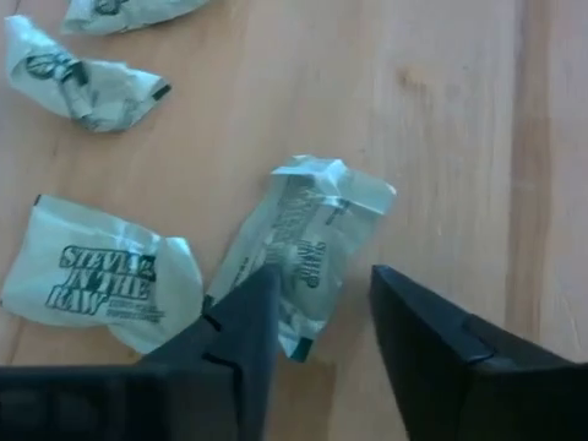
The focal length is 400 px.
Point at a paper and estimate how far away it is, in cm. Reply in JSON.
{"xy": [310, 224], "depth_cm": 11.4}
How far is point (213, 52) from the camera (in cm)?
12.8
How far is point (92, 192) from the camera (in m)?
0.118
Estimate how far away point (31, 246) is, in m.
0.113
